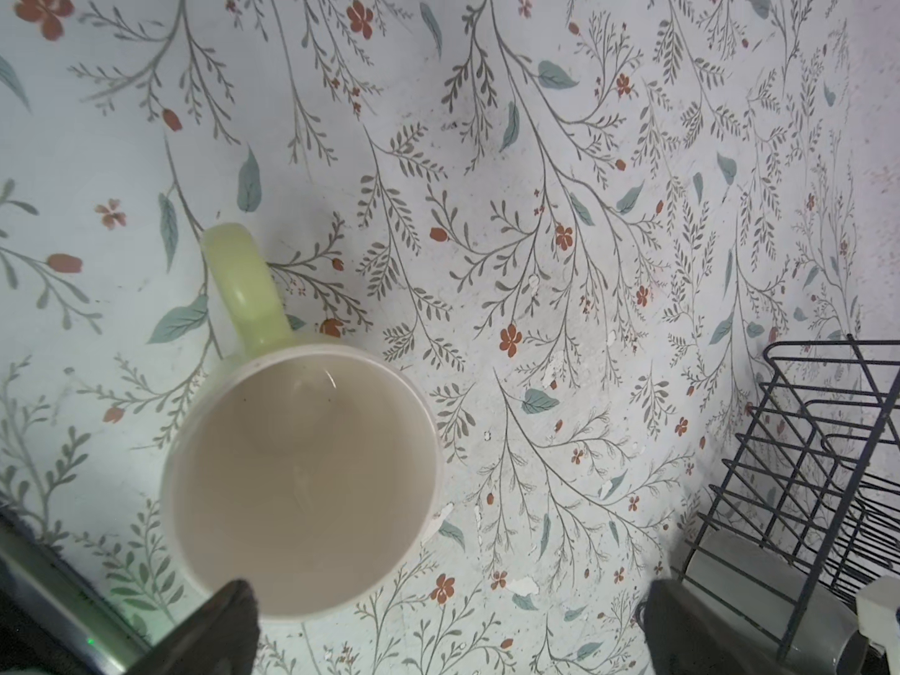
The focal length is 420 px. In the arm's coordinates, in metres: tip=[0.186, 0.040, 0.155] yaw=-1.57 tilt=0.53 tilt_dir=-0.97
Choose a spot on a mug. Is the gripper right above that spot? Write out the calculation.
Mug: at (303, 464)
Spot straight below the gripper: (335, 427)
Offset right in the image ~ -0.017 m
Offset up in the image ~ -0.015 m
Image right, in the arm's axes = (cos(yaw), sin(yaw)) = (cos(-1.57), sin(-1.57)) = (0.001, -1.000)
Image up, in the arm's axes = (-sin(yaw), cos(yaw)) = (1.000, 0.001)
Move = offset right * image right + offset up * image up = -0.017 * (0.001, -1.000) + (-0.015) * (1.000, 0.001) = (-0.015, 0.017) m
New position = tip + move = (0.186, 0.040) + (-0.015, 0.017) = (0.171, 0.057) m
Length of the move = sqrt((-0.015)**2 + 0.017**2) = 0.023 m
Lined up (within 0.02 m)? 0.023 >= 0.02, so no
